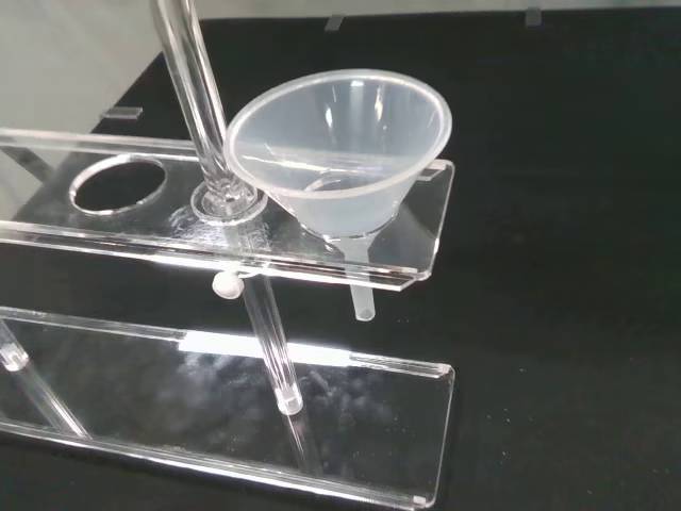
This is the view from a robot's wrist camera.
Distance between the spot at pixel column 445, row 77 and the stand @ column 129, row 228 please
Reply in plain English.
=> My estimate is 502 mm.
The funnel @ column 341, row 149: more than 600 mm from the lens or not?
=> no
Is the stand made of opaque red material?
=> No, the stand is clear and colourless.
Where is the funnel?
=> In the clear stand's upper shelf
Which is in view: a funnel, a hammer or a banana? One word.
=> Funnel
From where this photo was taken, how far away is the stand @ column 129, row 228? Reply in plain English.
=> Approximately 286 mm.
